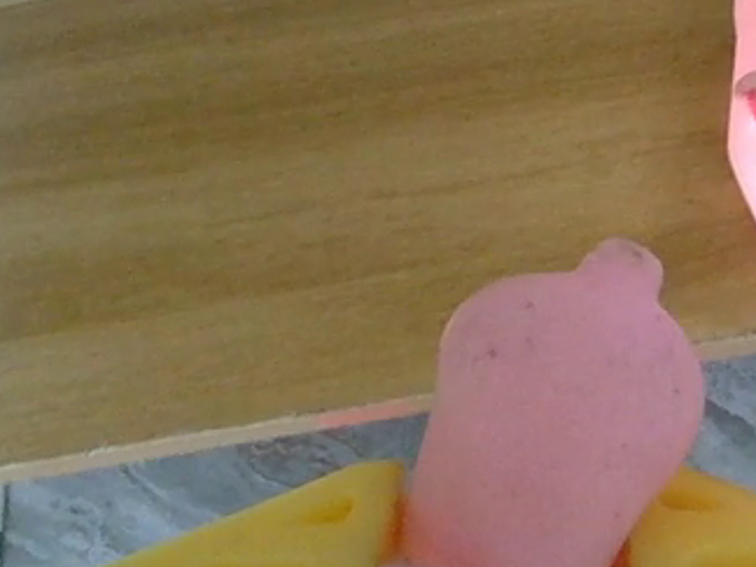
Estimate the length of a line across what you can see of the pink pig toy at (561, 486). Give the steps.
True size: about 2.0 cm
Edge pixels: (419, 451), (647, 508)
Size in the image = sqrt((647 - 419)^2 + (508 - 451)^2) = 235 px
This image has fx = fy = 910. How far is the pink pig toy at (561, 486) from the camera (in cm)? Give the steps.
Distance = focal length * true size / size in the image = 910 * 2.0 / 235 = 7.7 cm
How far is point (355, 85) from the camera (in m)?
0.143
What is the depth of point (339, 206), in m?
0.134
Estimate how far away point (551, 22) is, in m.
0.143
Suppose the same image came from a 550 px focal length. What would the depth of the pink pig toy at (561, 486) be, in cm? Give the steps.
Distance = focal length * true size / size in the image = 550 * 2.0 / 235 = 4.7 cm
